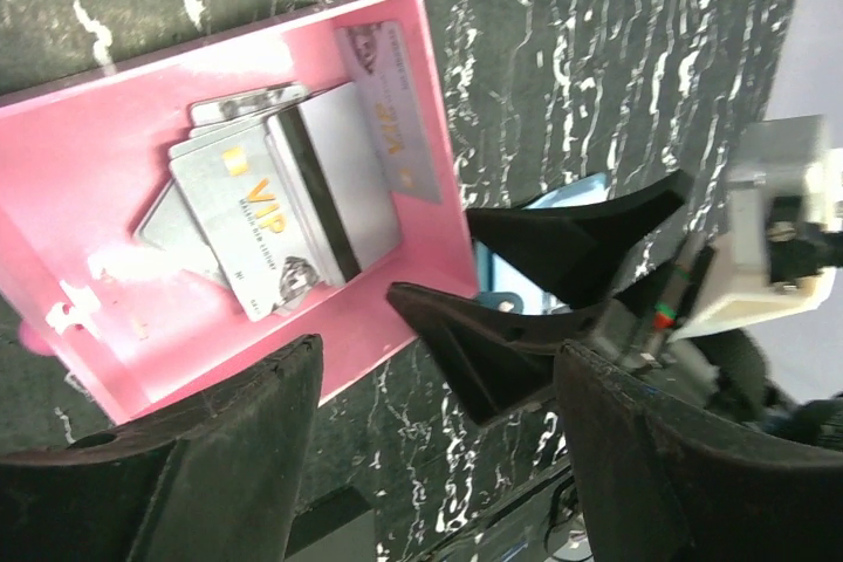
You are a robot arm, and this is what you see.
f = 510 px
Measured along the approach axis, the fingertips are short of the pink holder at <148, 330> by 2.1 inches.
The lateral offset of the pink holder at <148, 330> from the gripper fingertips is 5.4 inches left.
